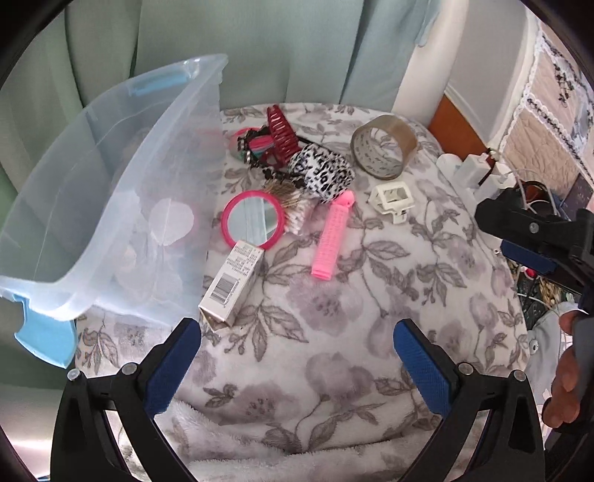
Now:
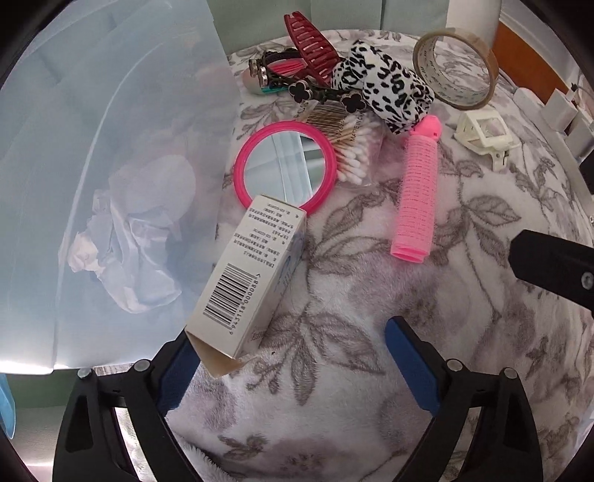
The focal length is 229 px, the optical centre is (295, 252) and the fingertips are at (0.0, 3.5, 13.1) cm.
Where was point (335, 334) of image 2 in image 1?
[278, 318]
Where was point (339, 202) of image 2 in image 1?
[284, 244]
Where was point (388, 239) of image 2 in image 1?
[311, 266]
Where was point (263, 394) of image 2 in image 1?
[234, 354]
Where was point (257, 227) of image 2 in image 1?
[239, 256]
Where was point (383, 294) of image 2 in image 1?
[306, 296]
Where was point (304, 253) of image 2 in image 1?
[261, 272]
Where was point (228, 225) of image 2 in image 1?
[214, 252]
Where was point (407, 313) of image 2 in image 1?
[321, 308]
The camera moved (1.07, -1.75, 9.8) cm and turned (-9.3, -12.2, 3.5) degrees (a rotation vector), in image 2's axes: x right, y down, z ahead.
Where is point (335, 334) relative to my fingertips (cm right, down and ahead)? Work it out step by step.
In image 1: (278, 318)
Lens distortion: small
With the camera's turn undone = (278, 318) rotated by (9.3, 12.2, -3.5) degrees = (330, 279)
Parallax in y = 279 - 334 = -55 px
Pixels from centre = 279 - 252 = 27 px
Depth = (focal length * move down - pixels from centre * move ahead) / parallax = (229 * (-1.75) - 27 * 9.8) / (-55) = (-400.75 - 264.6) / (-55) = -665.35 / (-55) = 12.1 cm
Right of the camera ~ 2.2 cm
Down from the camera ~ 4.6 cm
From the fingertips = (right, down, depth) - fingertips = (2.2, 4.6, 12.1) - (0.0, 3.5, 13.1) = (2.2, 1.1, -1.0) cm
Is that point where the fingertips would close? maybe
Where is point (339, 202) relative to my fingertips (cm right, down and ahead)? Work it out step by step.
In image 1: (284, 244)
Lens distortion: small
With the camera's turn undone = (284, 244) rotated by (9.3, 12.2, -3.5) degrees = (332, 205)
Parallax in x = 332 - 339 = -7 px, too small to triangulate
Depth ~ 13.9 cm
Right of the camera = (x - centre x) * depth / focal length = (339 - 295) * 13.9 / 229 = 2.7 cm
Down from the camera = (y - centre y) * depth / focal length = (202 - 252) * 13.9 / 229 = -3.0 cm
From the fingertips = (right, down, depth) - fingertips = (2.7, -3.0, 13.9) - (0.0, 3.5, 13.1) = (2.7, -6.5, 0.8) cm
Is that point where the fingertips would close? no
